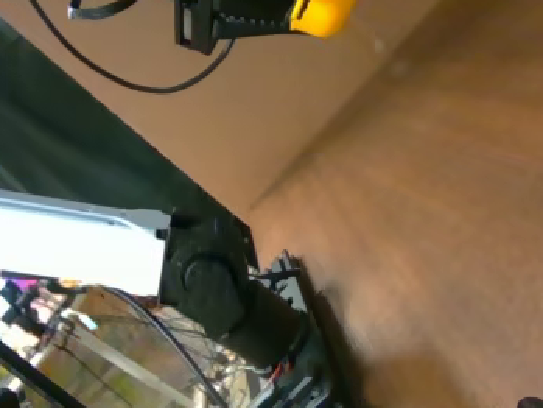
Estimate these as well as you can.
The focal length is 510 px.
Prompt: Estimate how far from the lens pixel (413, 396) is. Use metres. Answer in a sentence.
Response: Pixel (413, 396) appears at a camera distance of 0.327 m.

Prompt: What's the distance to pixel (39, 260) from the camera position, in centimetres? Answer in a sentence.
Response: The range from the camera to pixel (39, 260) is 37.6 cm.

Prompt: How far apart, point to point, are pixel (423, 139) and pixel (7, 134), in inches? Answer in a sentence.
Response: The vector from pixel (423, 139) to pixel (7, 134) has a length of 40.8 in.

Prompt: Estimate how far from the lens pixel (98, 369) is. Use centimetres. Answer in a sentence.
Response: The camera is separated from pixel (98, 369) by 232.0 cm.

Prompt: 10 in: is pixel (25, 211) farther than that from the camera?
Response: Yes

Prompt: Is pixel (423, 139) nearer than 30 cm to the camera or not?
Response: No

